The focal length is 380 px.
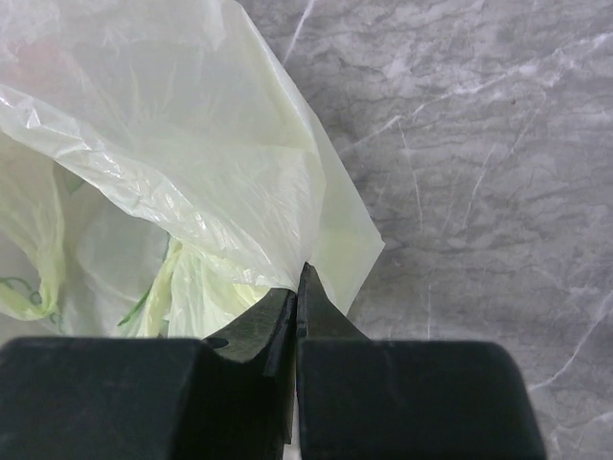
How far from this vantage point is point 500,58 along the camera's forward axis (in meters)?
0.21

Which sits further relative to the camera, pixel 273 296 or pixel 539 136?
pixel 539 136

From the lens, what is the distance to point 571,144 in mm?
199

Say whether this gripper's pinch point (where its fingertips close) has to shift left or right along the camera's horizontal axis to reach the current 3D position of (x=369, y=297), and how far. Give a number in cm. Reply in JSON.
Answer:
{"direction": "right", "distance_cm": 3.9}

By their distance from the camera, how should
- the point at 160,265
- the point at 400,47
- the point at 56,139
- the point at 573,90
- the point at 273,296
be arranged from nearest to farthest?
the point at 273,296, the point at 56,139, the point at 573,90, the point at 400,47, the point at 160,265

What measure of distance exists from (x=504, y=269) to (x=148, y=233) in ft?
0.74

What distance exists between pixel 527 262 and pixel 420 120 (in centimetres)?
10.0

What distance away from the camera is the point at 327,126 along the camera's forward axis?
236 mm

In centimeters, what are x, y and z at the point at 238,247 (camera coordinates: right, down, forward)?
(-2.8, 0.7, 13.9)

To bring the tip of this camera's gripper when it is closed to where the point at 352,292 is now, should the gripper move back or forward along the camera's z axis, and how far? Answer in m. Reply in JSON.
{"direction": "forward", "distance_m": 0.051}

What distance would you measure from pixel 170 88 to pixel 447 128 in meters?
0.15

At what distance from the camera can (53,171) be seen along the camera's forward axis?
23.9cm

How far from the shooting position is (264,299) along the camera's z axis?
0.11 m

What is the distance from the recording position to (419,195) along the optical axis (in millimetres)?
222

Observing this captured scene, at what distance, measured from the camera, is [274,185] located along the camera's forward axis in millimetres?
157

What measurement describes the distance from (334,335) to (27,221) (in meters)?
0.26

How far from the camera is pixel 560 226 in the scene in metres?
0.20

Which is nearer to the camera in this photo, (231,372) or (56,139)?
(231,372)

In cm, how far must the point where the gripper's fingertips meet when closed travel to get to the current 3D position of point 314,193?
3.6

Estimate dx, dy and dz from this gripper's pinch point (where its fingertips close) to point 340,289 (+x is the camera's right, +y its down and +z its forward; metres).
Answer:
(0.018, 0.013, 0.041)

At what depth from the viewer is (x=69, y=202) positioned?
25.1cm

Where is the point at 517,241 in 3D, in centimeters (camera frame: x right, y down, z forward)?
(11.3, 0.7, 20.7)

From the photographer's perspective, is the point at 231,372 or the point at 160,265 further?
the point at 160,265

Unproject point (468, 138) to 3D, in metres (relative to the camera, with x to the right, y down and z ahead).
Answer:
(0.088, -0.051, 0.213)

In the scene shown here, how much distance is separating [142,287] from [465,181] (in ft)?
0.73

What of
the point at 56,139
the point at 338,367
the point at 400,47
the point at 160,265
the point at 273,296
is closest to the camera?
the point at 338,367

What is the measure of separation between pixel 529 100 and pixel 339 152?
0.11 metres
